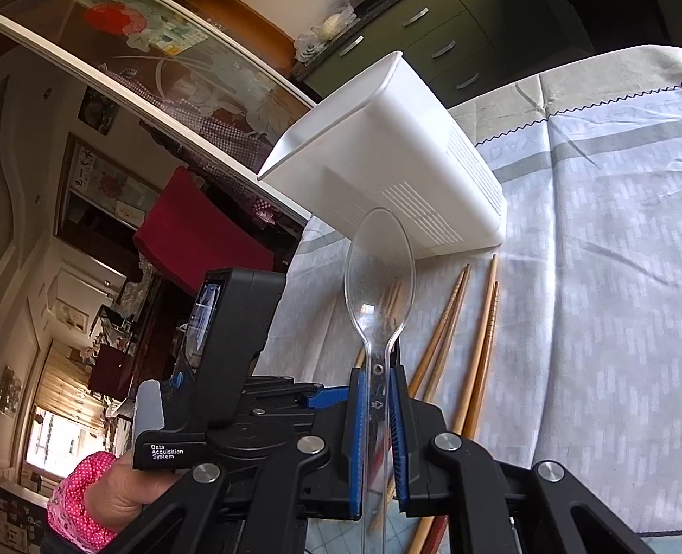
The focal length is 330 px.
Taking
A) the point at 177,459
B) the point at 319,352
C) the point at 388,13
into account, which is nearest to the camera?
the point at 177,459

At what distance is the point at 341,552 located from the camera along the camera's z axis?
205 millimetres

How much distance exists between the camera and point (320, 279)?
0.429 metres

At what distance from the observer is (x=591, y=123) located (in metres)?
0.213

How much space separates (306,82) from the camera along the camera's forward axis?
1.474 m

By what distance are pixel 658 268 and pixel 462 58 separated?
1637 millimetres

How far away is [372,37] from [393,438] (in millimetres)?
1677

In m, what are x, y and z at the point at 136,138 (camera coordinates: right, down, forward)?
(-1.749, -1.188, 2.273)

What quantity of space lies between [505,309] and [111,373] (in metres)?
2.635

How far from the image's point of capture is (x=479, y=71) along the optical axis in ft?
4.434

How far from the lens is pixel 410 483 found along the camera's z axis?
0.065 meters

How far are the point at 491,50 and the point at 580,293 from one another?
1660 mm

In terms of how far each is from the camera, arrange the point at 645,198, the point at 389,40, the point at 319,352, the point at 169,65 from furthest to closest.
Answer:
1. the point at 389,40
2. the point at 169,65
3. the point at 319,352
4. the point at 645,198

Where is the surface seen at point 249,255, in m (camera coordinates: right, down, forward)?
(-0.366, -0.088, 1.302)

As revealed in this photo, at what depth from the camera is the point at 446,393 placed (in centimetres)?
21.8

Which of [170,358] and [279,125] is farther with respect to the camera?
[170,358]

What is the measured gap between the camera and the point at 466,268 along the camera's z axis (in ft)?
0.842

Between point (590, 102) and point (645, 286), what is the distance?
203mm

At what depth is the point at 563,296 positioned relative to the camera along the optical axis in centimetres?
18.2

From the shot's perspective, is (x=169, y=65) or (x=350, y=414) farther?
(x=169, y=65)

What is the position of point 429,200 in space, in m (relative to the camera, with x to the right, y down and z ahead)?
(0.059, -0.053, 0.218)

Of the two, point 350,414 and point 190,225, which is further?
point 190,225

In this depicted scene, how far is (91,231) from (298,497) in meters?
4.313
